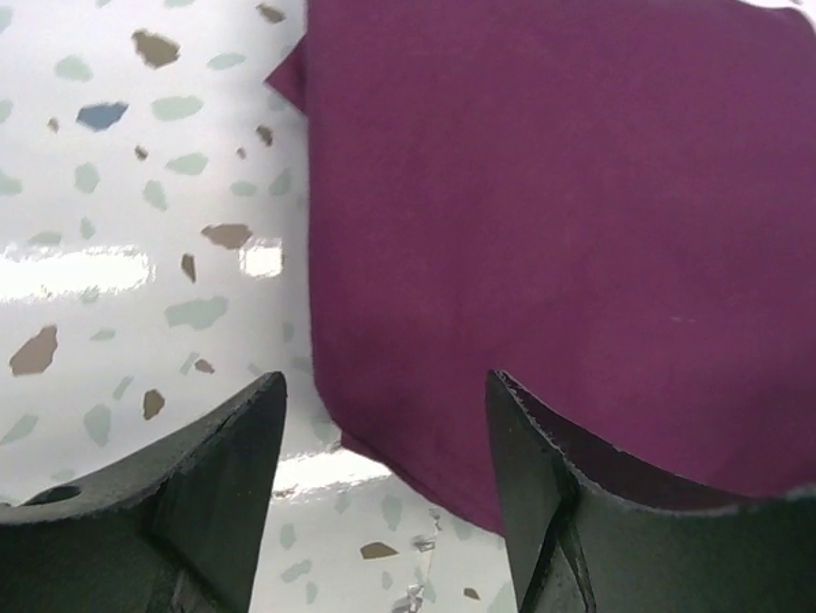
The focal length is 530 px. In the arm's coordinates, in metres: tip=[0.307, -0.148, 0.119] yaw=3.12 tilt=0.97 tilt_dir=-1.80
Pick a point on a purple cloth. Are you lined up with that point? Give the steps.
Purple cloth: pixel (578, 175)
Going straight down, the gripper lands at: (347, 366)
Error right in the image: about 0.104 m
Error up in the image: about 0.084 m
Image right, in the arm's axes = (cos(yaw), sin(yaw)) = (cos(3.12), sin(3.12)) = (-1.000, 0.022)
Image up, in the arm's axes = (-sin(yaw), cos(yaw)) = (-0.022, -1.000)
Move = error right * image right + error up * image up = 0.104 * (-1.000, 0.022) + 0.084 * (-0.022, -1.000) = (-0.106, -0.082) m
New position = tip + move = (0.307, -0.148) + (-0.106, -0.082) = (0.201, -0.230) m
Distance to move = sqrt((-0.106)^2 + (-0.082)^2) = 0.134 m
Lined up (within 0.02 m)? 0.134 >= 0.02, so no
